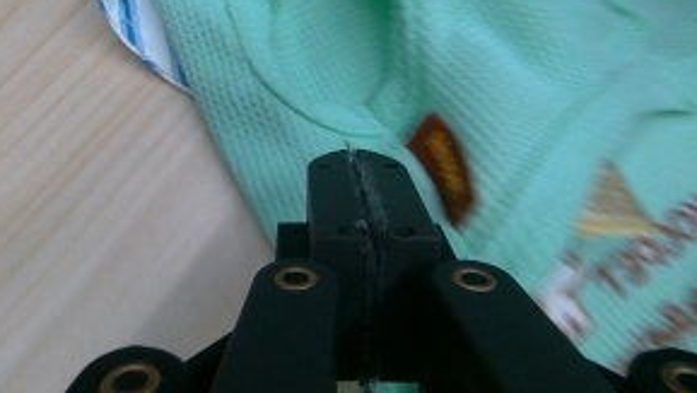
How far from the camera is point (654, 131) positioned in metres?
0.154

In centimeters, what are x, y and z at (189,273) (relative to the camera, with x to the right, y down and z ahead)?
(-4.2, 2.0, 13.5)

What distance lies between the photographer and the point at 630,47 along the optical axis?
0.162m

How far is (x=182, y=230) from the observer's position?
0.455 feet

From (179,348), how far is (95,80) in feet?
0.279

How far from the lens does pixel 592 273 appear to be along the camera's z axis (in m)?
0.128

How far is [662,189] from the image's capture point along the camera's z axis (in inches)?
6.02

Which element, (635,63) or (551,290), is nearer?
(551,290)

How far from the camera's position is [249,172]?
135 millimetres

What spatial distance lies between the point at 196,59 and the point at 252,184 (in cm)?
4.3

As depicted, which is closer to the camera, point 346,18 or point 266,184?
point 266,184

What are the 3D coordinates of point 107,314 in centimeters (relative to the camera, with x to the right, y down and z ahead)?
(-6.1, 3.0, 12.9)

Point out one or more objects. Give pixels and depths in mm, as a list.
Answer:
- garment (522, 54): 142 mm

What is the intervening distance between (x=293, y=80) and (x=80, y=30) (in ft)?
0.248

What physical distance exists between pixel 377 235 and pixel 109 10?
12.5 centimetres

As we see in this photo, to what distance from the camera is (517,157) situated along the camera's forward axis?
0.122 meters

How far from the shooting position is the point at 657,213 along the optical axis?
0.499 ft

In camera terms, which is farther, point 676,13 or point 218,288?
point 676,13
